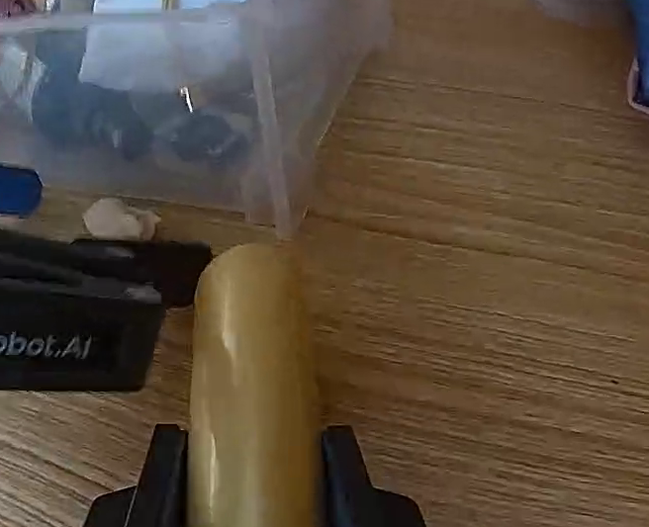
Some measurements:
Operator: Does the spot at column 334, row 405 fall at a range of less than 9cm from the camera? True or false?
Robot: false
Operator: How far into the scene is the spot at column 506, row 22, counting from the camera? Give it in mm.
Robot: around 305mm
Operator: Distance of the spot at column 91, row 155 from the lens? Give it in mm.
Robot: around 198mm
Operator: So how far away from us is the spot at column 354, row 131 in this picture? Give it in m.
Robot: around 0.235m
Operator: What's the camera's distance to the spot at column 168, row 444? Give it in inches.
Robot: around 4.1in
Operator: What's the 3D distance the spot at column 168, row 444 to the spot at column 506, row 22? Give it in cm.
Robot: around 29.0cm
